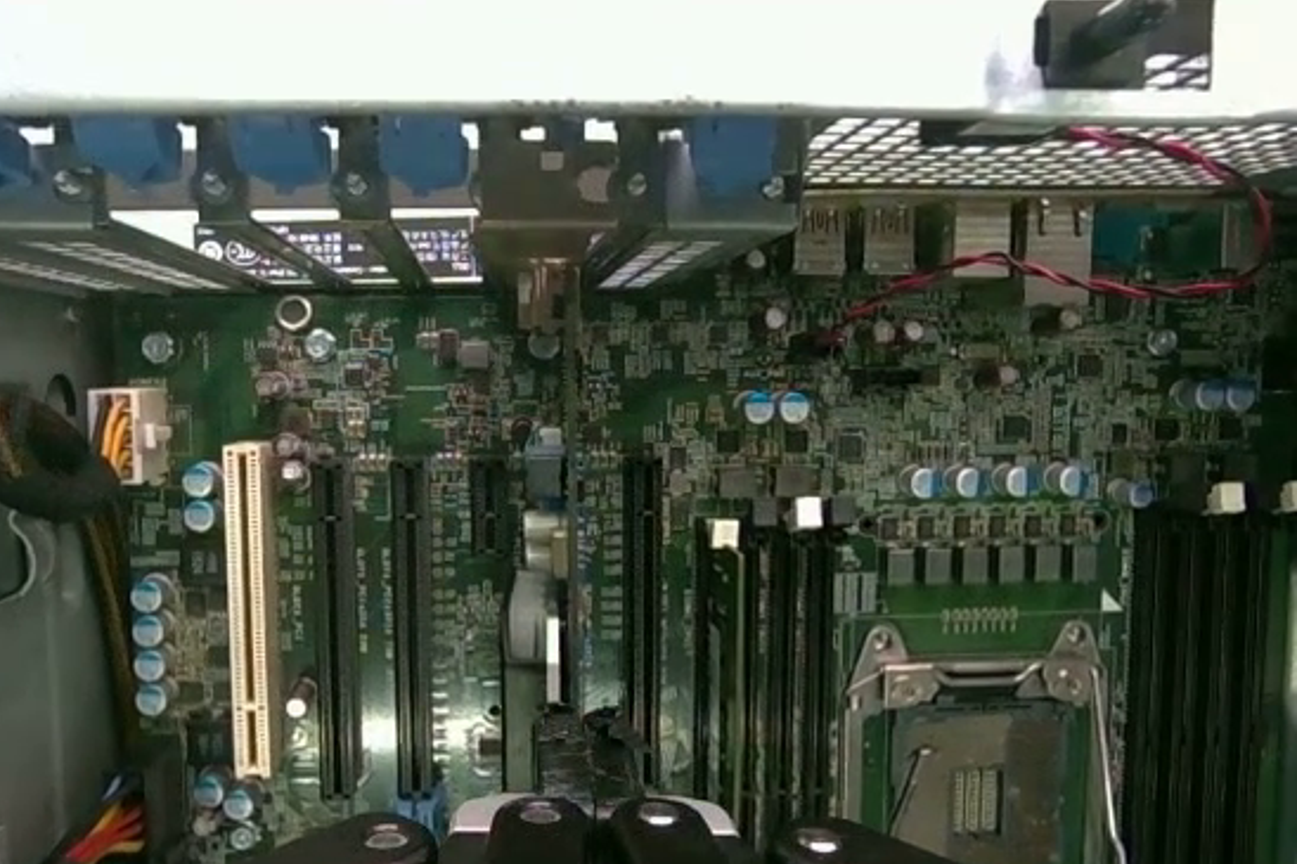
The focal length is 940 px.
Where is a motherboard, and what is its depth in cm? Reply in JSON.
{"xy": [862, 564], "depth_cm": 25.4}
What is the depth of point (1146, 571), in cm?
25.7
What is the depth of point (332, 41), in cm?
9.3
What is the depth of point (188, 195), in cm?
13.5
